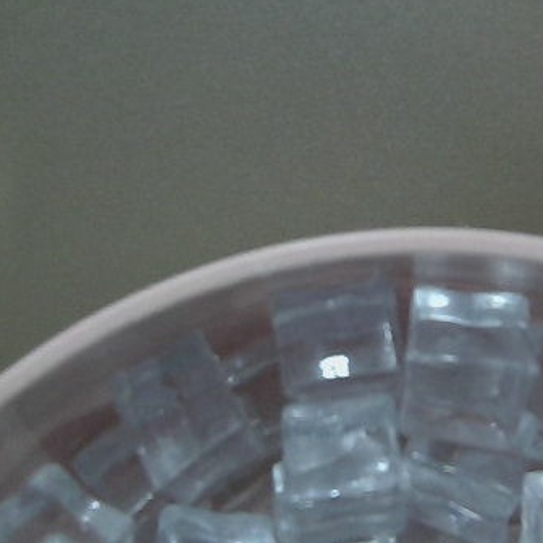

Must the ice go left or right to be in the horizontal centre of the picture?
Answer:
left
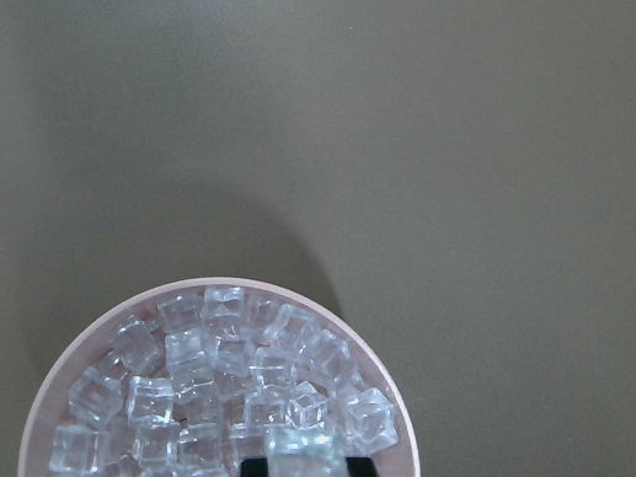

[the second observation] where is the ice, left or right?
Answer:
left
